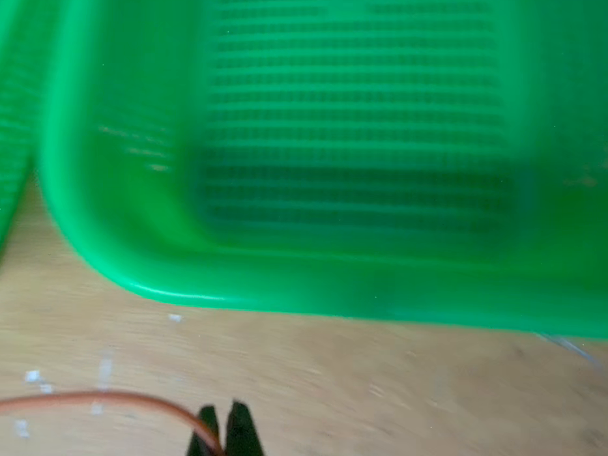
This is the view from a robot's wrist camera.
Find the depth of the spot at (348, 105). No need to be exact. The depth is 27 centimetres.
Is the spot at (451, 438) at a shallower depth than the spot at (433, 47)? Write 1 for yes and 0 for no. 1
Let me know the depth of the spot at (232, 217). No need to be exact. Close to 25 centimetres.
What depth would a depth sensor at the camera report for the spot at (204, 358)? No need to be exact. I'd estimate 24 centimetres.
What's the distance to the spot at (588, 328) from the camera position? No need to be exact. Depth: 16 centimetres.
Give me the range from the camera to the spot at (171, 260). No need to be exact. About 15 centimetres.
how far away is the spot at (433, 47) from the spot at (451, 438)
No need to be exact. About 20 centimetres apart.
